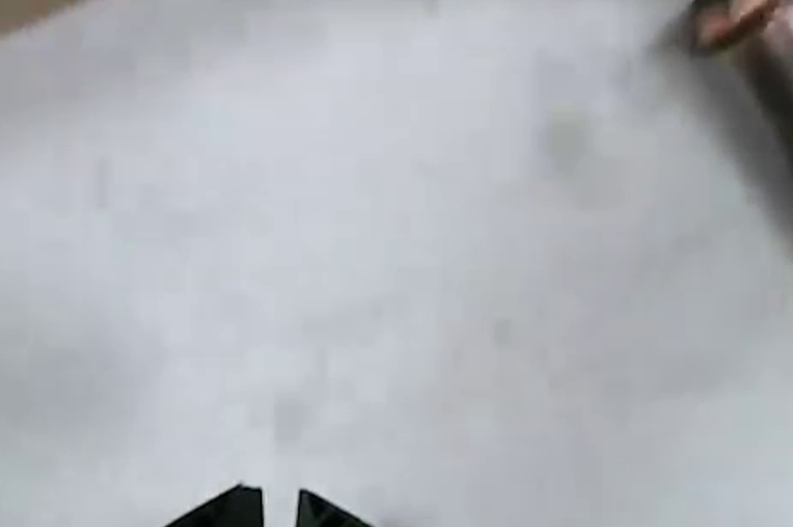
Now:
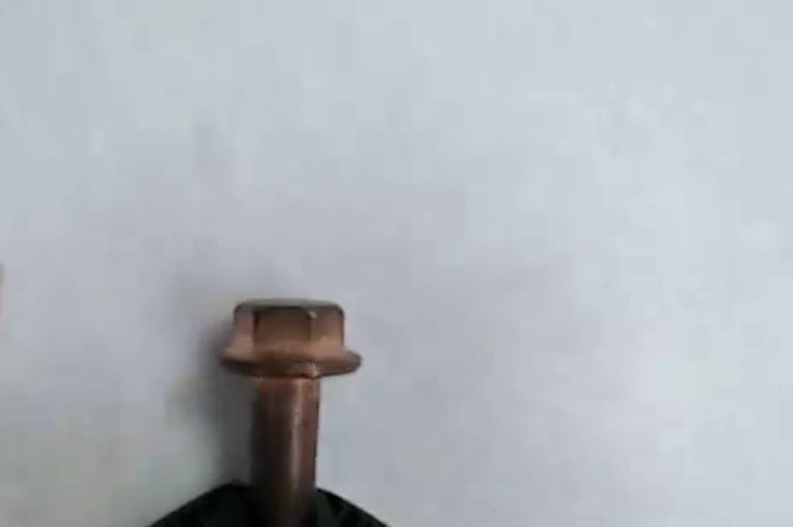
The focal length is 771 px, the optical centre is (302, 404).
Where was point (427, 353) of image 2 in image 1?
out of view
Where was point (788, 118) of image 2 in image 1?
out of view
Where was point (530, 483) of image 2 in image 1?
out of view
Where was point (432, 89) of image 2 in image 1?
out of view
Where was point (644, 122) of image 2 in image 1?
out of view
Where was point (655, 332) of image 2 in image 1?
out of view
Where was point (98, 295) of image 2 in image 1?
out of view
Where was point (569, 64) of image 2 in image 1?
out of view
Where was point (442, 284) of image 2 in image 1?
out of view
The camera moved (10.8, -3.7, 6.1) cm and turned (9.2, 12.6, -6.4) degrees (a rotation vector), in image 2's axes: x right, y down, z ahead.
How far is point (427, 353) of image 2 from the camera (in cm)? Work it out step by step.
In image 1: out of view, so can't triangulate
Depth ≈ 13.0 cm
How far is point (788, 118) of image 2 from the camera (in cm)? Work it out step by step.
In image 1: out of view, so can't triangulate
Depth ≈ 13.8 cm
